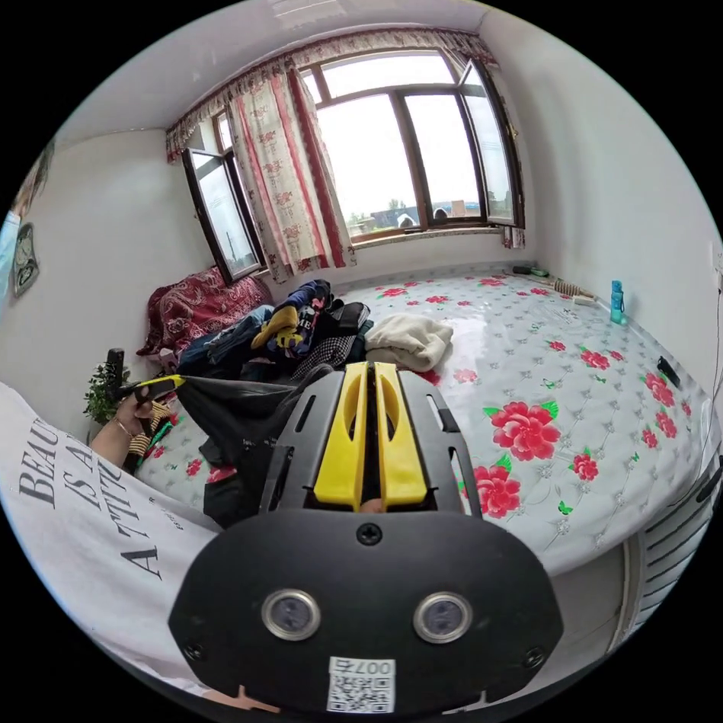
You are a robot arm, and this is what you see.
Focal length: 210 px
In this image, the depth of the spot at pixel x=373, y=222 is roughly 1.66 meters.
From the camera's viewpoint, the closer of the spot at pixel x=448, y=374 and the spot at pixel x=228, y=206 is the spot at pixel x=448, y=374.
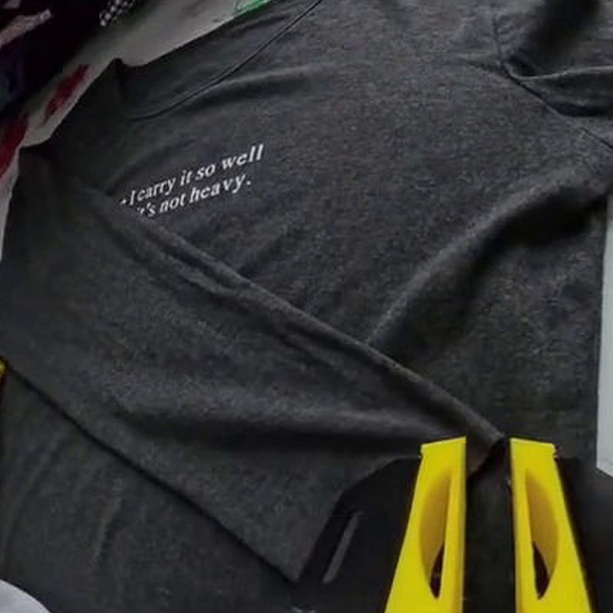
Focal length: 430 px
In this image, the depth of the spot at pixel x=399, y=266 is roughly 0.19 meters.
